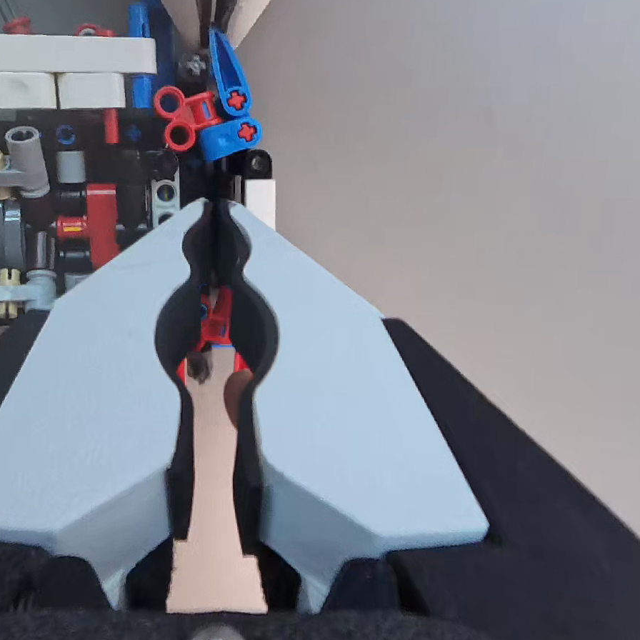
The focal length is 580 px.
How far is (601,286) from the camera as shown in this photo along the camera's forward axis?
212 mm

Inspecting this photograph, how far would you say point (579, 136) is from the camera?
7.58 inches

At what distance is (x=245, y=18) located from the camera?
0.127 metres

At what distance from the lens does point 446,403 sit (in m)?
0.085

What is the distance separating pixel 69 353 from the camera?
83 mm

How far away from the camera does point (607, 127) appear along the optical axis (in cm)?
19.4

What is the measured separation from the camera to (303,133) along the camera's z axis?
0.559 feet

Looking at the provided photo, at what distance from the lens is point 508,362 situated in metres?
0.212
